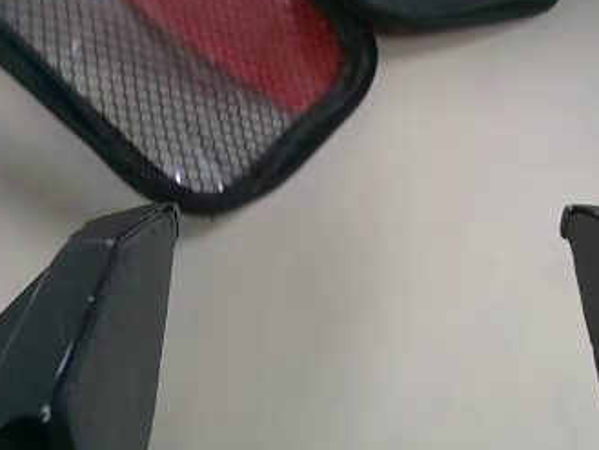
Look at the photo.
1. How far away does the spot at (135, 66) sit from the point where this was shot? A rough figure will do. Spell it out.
twenty-one centimetres
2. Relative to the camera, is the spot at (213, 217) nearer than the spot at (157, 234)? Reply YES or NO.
NO
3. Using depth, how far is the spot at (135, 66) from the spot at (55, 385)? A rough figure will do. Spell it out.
sixteen centimetres
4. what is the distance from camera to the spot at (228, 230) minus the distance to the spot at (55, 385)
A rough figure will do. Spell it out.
fifteen centimetres
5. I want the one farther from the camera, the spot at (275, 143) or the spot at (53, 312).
the spot at (275, 143)
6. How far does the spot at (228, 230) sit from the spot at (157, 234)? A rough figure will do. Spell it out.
twelve centimetres
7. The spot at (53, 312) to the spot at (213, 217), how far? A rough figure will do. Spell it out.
fifteen centimetres
